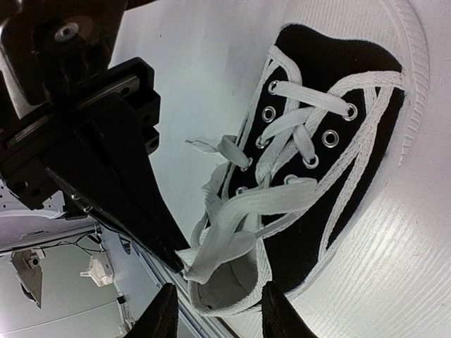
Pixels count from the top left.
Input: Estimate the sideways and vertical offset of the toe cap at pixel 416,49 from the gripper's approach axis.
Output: right 9.0 cm, up 10.3 cm
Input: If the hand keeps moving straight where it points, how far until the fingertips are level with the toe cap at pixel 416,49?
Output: 3.4 cm
